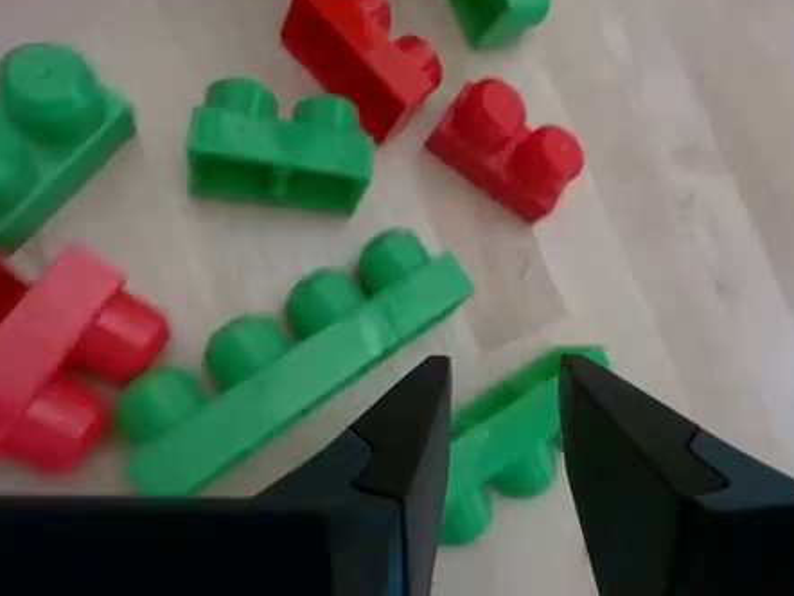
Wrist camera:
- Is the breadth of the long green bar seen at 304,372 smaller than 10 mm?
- No
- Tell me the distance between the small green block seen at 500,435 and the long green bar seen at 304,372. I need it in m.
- 0.073 m
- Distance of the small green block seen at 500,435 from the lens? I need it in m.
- 0.211 m
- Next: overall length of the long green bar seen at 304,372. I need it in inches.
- 5.0 in
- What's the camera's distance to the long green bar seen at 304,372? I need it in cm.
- 19.1 cm
